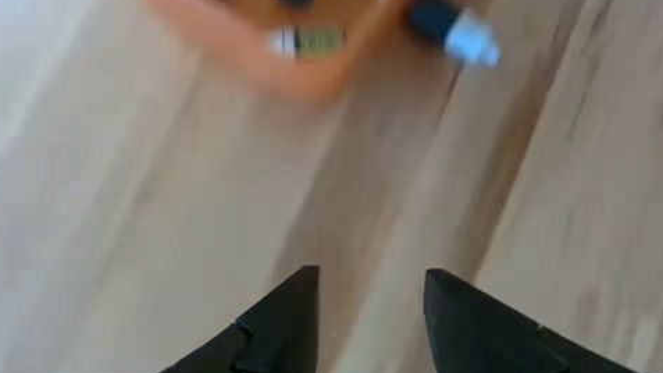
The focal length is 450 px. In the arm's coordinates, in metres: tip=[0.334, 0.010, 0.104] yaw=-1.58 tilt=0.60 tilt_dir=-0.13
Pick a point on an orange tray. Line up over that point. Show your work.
Orange tray: at (353, 0)
Spot straight below the gripper: (346, 307)
Gap right in the picture ≈ 0.004 m
Gap up in the picture ≈ 0.150 m
Picture right, in the arm's axes = (cos(yaw), sin(yaw)) = (cos(-1.58), sin(-1.58)) = (-0.009, -1.000)
Picture up, in the arm's axes = (-sin(yaw), cos(yaw)) = (1.000, -0.009)
Move = gap right × picture right + gap up × picture up = 0.004 × (-0.009, -1.000) + 0.150 × (1.000, -0.009) = (0.150, -0.005) m
Target = tip + move = (0.334, 0.010) + (0.150, -0.005) = (0.484, 0.005) m
Length of the move = √(0.150² + (-0.005)²) = 0.150 m
Lined up before moving (within 0.02 m)? 0.150 ≥ 0.02, so no
